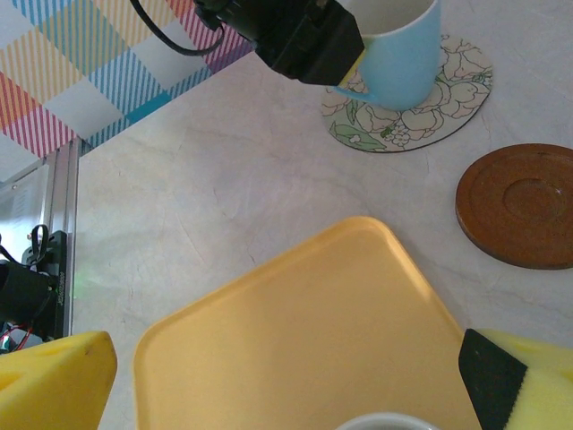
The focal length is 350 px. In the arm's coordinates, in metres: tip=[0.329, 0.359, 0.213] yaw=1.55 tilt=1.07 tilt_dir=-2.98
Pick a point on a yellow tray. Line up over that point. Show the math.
Yellow tray: pixel (333, 333)
Where the gripper would land: (376, 410)
Error right in the image: about -0.026 m
Error up in the image: about 0.055 m
Image right, in the arm's axes = (cos(yaw), sin(yaw)) = (cos(1.55), sin(1.55)) = (0.021, 1.000)
Image up, in the arm's axes = (-sin(yaw), cos(yaw)) = (-1.000, 0.021)
Move = error right * image right + error up * image up = -0.026 * (0.021, 1.000) + 0.055 * (-1.000, 0.021) = (-0.056, -0.025) m
Goal = tip + move = (0.329, 0.359) + (-0.056, -0.025) = (0.273, 0.334) m
Length of the move = sqrt((-0.056)^2 + (-0.025)^2) = 0.061 m
Lined up before the move (within 0.02 m)? 0.061 >= 0.02, so no
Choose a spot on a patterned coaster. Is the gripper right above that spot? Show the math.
Patterned coaster: pixel (367, 127)
Where the gripper would land: (376, 410)
Error right in the image: about 0.031 m (measured parallel to the ground, though from here the point appears left of the landing spot)
Error up in the image: about 0.269 m
Image right, in the arm's axes = (cos(yaw), sin(yaw)) = (cos(1.55), sin(1.55)) = (0.021, 1.000)
Image up, in the arm's axes = (-sin(yaw), cos(yaw)) = (-1.000, 0.021)
Move = error right * image right + error up * image up = 0.031 * (0.021, 1.000) + 0.269 * (-1.000, 0.021) = (-0.268, 0.037) m
Goal = tip + move = (0.329, 0.359) + (-0.268, 0.037) = (0.061, 0.396) m
Length of the move = sqrt((-0.268)^2 + 0.037^2) = 0.271 m
Lined up (within 0.02 m)? 0.271 >= 0.02, so no
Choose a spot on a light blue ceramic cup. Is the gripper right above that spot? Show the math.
Light blue ceramic cup: pixel (398, 66)
Where the gripper would land: (376, 410)
Error right in the image: about 0.069 m
Error up in the image: about 0.264 m
Image right, in the arm's axes = (cos(yaw), sin(yaw)) = (cos(1.55), sin(1.55)) = (0.021, 1.000)
Image up, in the arm's axes = (-sin(yaw), cos(yaw)) = (-1.000, 0.021)
Move = error right * image right + error up * image up = 0.069 * (0.021, 1.000) + 0.264 * (-1.000, 0.021) = (-0.263, 0.075) m
Goal = tip + move = (0.329, 0.359) + (-0.263, 0.075) = (0.066, 0.434) m
Length of the move = sqrt((-0.263)^2 + 0.075^2) = 0.273 m
Lined up (within 0.02 m)? 0.273 >= 0.02, so no
